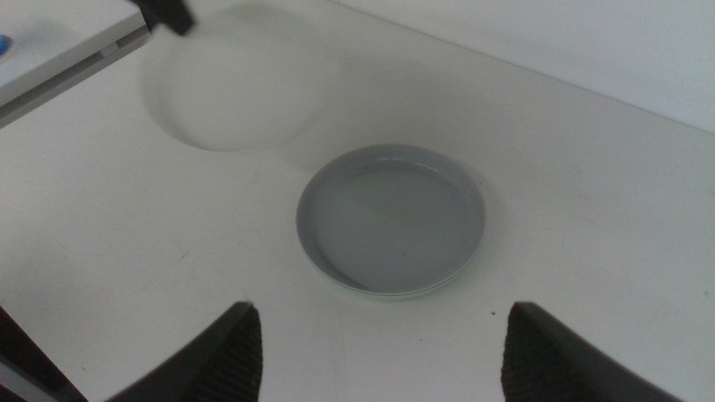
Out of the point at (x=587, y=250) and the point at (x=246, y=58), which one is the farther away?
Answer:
My answer is the point at (x=246, y=58).
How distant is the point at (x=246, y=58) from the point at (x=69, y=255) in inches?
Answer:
I get 13.5 inches.
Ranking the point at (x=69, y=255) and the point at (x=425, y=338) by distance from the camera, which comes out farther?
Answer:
The farther one is the point at (x=69, y=255).
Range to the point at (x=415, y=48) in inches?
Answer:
Estimated at 26.6 inches.
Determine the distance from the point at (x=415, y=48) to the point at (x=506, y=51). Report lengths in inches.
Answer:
My estimate is 4.8 inches.
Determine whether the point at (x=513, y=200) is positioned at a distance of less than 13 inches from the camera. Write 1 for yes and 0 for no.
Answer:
0
